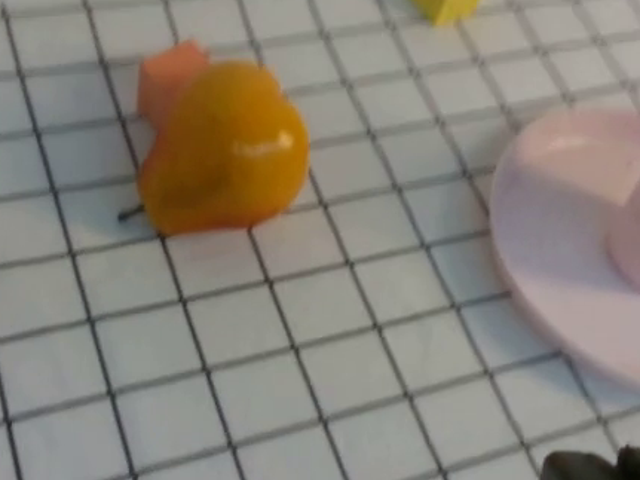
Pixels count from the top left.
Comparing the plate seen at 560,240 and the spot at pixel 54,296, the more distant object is the plate seen at 560,240.
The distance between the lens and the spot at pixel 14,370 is 42.9cm.
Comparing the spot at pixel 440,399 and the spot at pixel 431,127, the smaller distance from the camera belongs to the spot at pixel 440,399.
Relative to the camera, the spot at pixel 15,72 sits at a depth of 53.1cm.
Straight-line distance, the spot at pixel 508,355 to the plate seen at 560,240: 9.0cm.
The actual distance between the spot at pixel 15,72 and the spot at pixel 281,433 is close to 26.7cm.
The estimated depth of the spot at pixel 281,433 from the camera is 44.3cm.
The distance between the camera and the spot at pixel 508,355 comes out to 50.2cm.
